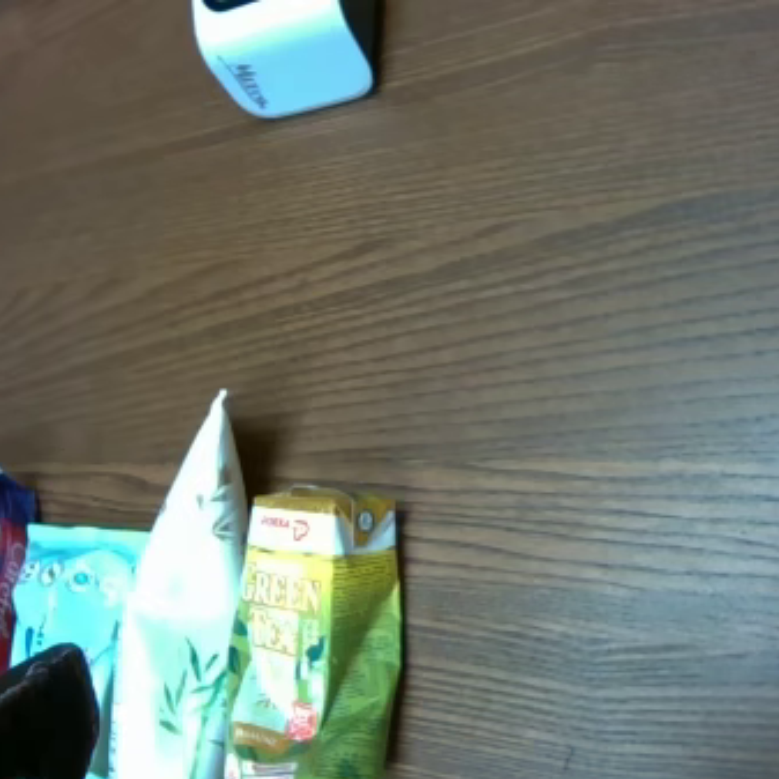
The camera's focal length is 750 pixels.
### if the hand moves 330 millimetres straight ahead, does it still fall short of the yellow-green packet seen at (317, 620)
no

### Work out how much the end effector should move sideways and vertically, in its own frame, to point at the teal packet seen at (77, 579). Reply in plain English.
The alignment correction needed for the teal packet seen at (77, 579) in the gripper frame is 193 millimetres to the left and 164 millimetres down.

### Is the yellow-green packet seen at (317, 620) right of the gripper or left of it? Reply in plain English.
Left!

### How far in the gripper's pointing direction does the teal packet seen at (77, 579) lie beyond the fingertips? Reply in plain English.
238 millimetres.

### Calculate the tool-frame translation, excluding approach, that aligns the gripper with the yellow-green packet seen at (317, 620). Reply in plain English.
Move the gripper 56 millimetres to the left and 133 millimetres down.

